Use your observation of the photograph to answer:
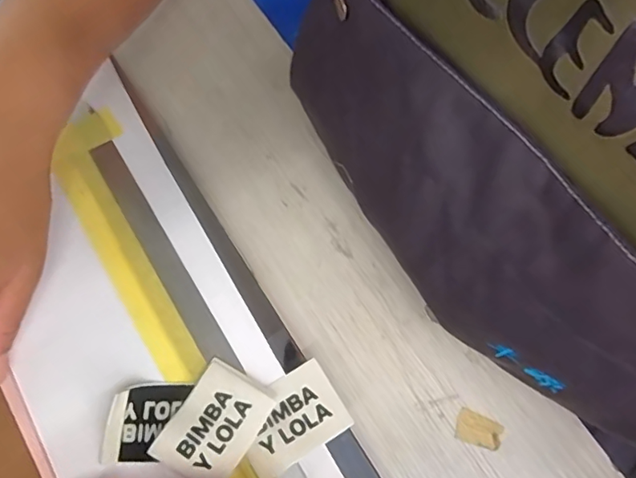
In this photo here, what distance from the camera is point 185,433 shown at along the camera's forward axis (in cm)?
25.7

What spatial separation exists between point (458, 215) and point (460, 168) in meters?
0.022

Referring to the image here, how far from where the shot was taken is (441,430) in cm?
29.1

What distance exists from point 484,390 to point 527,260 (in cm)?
11.3

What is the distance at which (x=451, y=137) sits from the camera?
0.230 m

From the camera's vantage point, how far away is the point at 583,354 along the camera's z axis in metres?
0.223

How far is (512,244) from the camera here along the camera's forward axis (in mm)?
224

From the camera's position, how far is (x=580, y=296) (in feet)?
0.677

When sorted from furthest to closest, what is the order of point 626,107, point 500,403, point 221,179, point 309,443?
point 221,179, point 500,403, point 309,443, point 626,107

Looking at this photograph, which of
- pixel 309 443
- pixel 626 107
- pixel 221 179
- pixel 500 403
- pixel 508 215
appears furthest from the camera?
pixel 221 179

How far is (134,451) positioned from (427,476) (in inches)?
6.27

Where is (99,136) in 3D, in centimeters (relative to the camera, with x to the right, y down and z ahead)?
(-14.1, -6.6, 32.7)

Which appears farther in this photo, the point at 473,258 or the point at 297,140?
the point at 297,140

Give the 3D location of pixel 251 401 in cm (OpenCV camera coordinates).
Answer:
(-3.5, 8.5, 26.7)

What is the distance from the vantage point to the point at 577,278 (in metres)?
0.204

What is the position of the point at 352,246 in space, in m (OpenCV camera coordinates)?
(0.022, 0.005, 0.329)

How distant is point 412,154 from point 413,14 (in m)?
0.060

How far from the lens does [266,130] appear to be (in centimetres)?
36.1

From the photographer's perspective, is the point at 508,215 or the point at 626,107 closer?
the point at 626,107

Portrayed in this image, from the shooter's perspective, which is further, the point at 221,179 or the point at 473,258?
the point at 221,179

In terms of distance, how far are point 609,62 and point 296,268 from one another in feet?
0.640

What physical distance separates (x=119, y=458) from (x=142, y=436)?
0.015 m

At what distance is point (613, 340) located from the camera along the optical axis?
208mm
